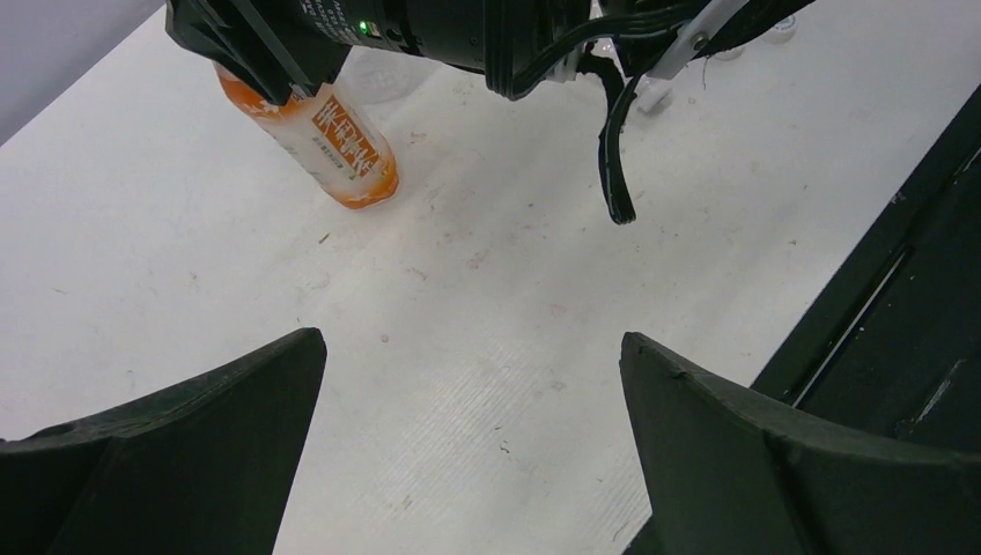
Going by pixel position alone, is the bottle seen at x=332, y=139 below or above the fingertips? above
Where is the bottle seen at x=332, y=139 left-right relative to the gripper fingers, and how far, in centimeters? 10.3 left
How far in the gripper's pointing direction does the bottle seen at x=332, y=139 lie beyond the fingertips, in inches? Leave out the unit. 8.2
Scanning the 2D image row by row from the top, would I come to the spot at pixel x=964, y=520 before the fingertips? no
